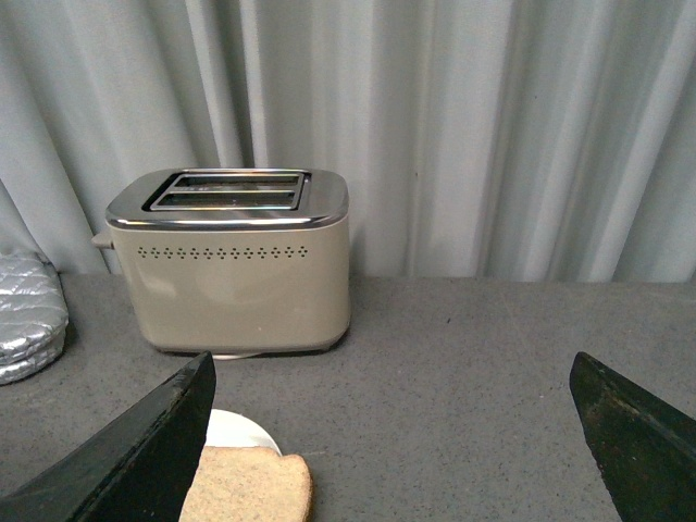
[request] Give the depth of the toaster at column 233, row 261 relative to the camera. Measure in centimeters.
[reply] About 43.5 centimeters.
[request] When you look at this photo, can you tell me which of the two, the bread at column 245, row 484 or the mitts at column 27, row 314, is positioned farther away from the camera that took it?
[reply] The mitts.
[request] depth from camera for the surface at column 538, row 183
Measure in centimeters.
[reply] About 60.3 centimeters.
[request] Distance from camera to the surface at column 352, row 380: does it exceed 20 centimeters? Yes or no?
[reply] Yes.
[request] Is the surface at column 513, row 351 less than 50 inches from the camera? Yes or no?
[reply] Yes.
